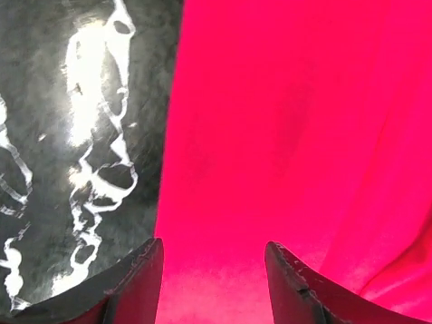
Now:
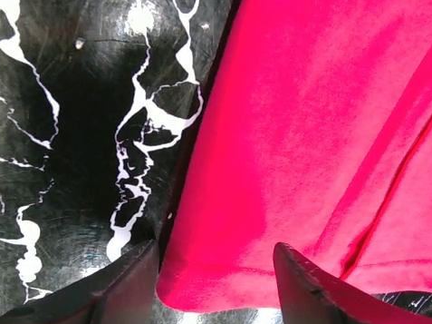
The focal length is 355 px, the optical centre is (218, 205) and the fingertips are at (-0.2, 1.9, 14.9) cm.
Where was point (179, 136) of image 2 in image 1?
[120, 202]
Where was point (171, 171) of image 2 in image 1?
[116, 227]
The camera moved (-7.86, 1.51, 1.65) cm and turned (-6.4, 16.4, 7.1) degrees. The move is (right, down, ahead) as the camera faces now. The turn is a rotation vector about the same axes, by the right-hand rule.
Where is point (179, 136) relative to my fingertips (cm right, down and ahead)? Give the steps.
Match in image 1: (120, 202)
Lens distortion: small
With the camera's turn undone = (120, 202) rotated by (6.4, -16.4, -7.1) degrees = (-5, 180)
Disparity in x = -5 - 179 = -184 px
Pixels from centre = -5 - 218 = -223 px
Depth = (focal length * move right - pixels from centre * move ahead) / disparity = (355 * (-7.86) - (-223) * 1.65) / (-184) = (-2790.3 - (-367.95)) / (-184) = -2422.35 / (-184) = 13.2 cm
Right of the camera = (x - centre x) * depth / focal length = (179 - 218) * 13.2 / 355 = -1.5 cm
Down from the camera = (y - centre y) * depth / focal length = (136 - 205) * 13.2 / 355 = -2.6 cm
From the fingertips = (right, down, depth) - fingertips = (-1.5, -2.6, 13.2) - (-0.2, 1.9, 14.9) = (-1.3, -4.5, -1.7) cm
Would closing now pinch that exact spot? no
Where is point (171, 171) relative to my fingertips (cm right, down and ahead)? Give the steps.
Match in image 1: (116, 227)
Lens distortion: small
With the camera's turn undone = (116, 227) rotated by (6.4, -16.4, -7.1) degrees = (-5, 208)
Disparity in x = -5 - 171 = -176 px
Pixels from centre = -5 - 218 = -223 px
Depth = (focal length * move right - pixels from centre * move ahead) / disparity = (355 * (-7.86) - (-223) * 1.65) / (-176) = (-2790.3 - (-367.95)) / (-176) = -2422.35 / (-176) = 13.8 cm
Right of the camera = (x - centre x) * depth / focal length = (171 - 218) * 13.8 / 355 = -1.8 cm
Down from the camera = (y - centre y) * depth / focal length = (171 - 205) * 13.8 / 355 = -1.3 cm
From the fingertips = (right, down, depth) - fingertips = (-1.8, -1.3, 13.8) - (-0.2, 1.9, 14.9) = (-1.6, -3.2, -1.1) cm
Would closing now pinch that exact spot? no
